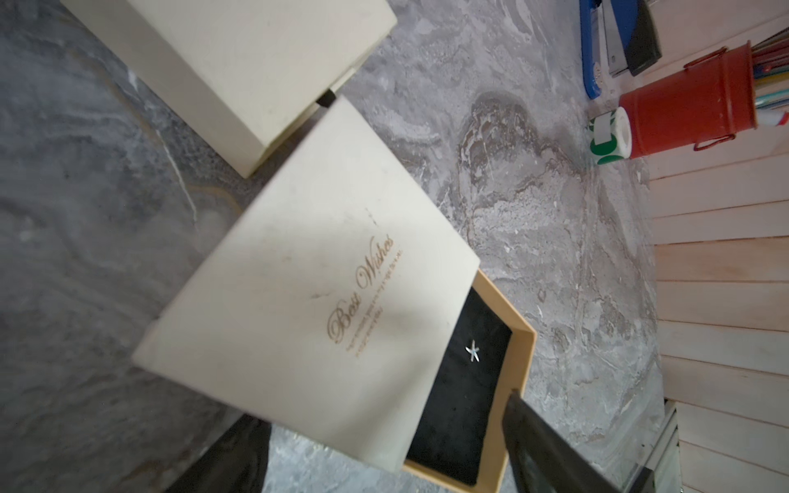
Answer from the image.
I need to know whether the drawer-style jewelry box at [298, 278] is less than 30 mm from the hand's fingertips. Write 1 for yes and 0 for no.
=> 0
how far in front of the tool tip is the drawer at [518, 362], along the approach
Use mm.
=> About 54 mm.
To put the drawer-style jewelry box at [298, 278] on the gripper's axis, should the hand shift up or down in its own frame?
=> The gripper should go up.
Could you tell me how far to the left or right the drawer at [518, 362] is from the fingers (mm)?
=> About 77 mm to the right.
